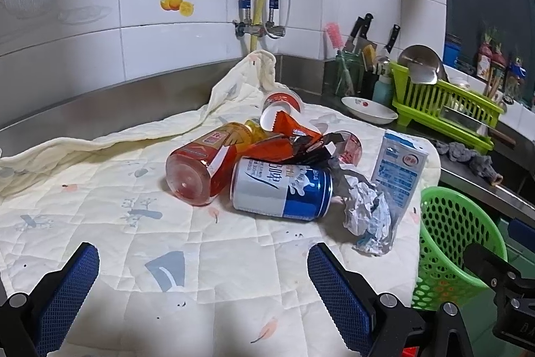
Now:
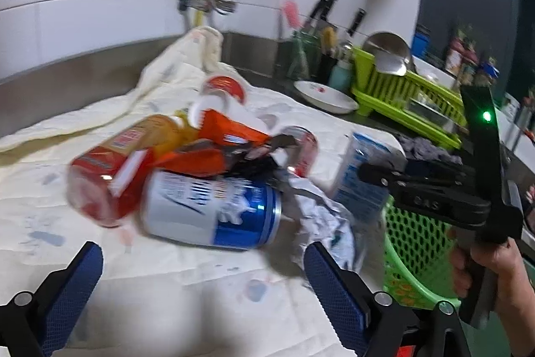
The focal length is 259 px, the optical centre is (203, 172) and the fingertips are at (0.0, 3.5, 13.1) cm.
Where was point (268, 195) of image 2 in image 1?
[323, 176]
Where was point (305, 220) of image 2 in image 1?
[351, 191]
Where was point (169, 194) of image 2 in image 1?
[252, 174]
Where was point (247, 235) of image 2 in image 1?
[309, 207]
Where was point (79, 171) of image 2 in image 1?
[180, 158]
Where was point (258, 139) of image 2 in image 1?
[315, 136]
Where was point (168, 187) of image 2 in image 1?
[251, 169]
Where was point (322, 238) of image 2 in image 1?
[364, 204]
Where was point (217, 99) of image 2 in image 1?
[280, 108]
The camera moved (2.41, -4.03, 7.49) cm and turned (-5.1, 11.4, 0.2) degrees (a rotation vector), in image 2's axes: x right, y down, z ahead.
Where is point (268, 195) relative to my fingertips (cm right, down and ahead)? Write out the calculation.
Same point in image 1: (323, 176)
Lens distortion: small
With the camera's turn undone = (323, 176) rotated by (5.1, -11.4, -0.2) degrees = (265, 153)
Disparity in y = 153 - 195 = -42 px
Pixels from centre = 153 - 172 = -19 px
Depth = (focal length × move down - pixels from centre × move ahead) / disparity = (259 × (-4.03) - (-19) × 7.49) / (-42) = (-1043.77 - (-142.31)) / (-42) = -901.46 / (-42) = 21.5 cm
Right of the camera = (x - centre x) × depth / focal length = (268 - 203) × 21.5 / 259 = 5.4 cm
Down from the camera = (y - centre y) × depth / focal length = (195 - 172) × 21.5 / 259 = 1.9 cm
From the fingertips = (right, down, depth) - fingertips = (5.4, 1.9, 21.5) - (0.0, 3.5, 13.1) = (5.4, -1.6, 8.4) cm
If I closed now, would that point be between the fingertips? no
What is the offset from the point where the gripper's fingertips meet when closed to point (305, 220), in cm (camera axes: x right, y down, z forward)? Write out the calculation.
Same point in image 1: (351, 191)
Lens distortion: large, but it mostly cancels out here
With the camera's turn undone = (351, 191) rotated by (5.1, -11.4, -0.2) degrees = (289, 167)
Disparity in y = 167 - 220 = -53 px
Pixels from centre = 167 - 172 = -5 px
Depth = (focal length × move down - pixels from centre × move ahead) / disparity = (259 × (-4.03) - (-5) × 7.49) / (-53) = (-1043.77 - (-37.45)) / (-53) = -1006.32 / (-53) = 19.0 cm
Right of the camera ≈ 8.0 cm
Down from the camera ≈ 3.8 cm
From the fingertips = (right, down, depth) - fingertips = (8.0, 3.8, 19.0) - (0.0, 3.5, 13.1) = (8.0, 0.3, 5.9) cm
If I closed now, would that point be between the fingertips? no
